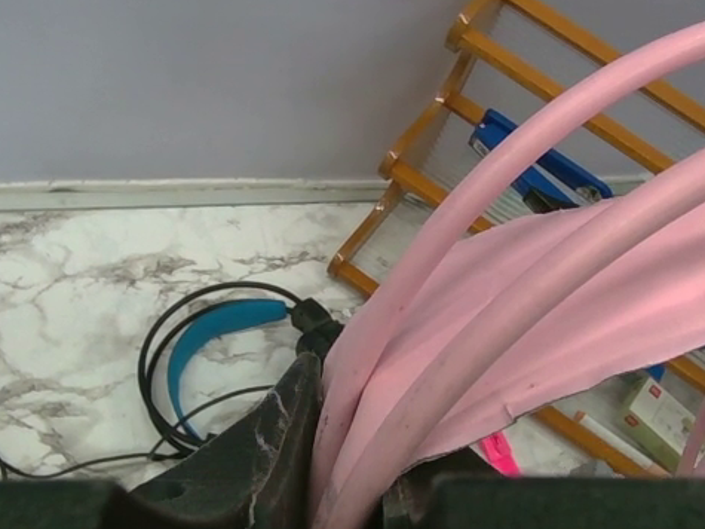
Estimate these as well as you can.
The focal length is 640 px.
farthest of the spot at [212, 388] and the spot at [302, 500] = spot at [212, 388]
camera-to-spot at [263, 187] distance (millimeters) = 766
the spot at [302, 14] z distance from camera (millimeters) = 577
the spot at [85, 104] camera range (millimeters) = 623
